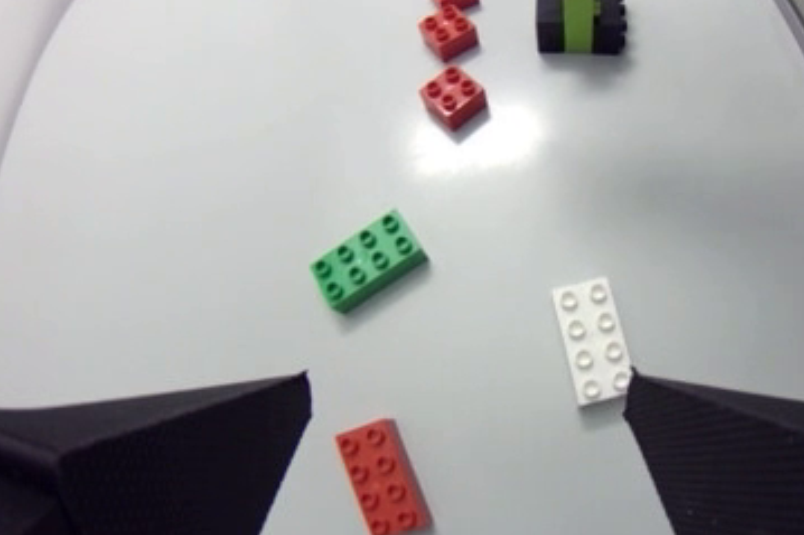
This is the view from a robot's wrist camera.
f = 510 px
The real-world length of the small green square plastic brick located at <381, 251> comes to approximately 6.2 cm.
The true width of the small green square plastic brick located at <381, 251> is 3.6 cm.
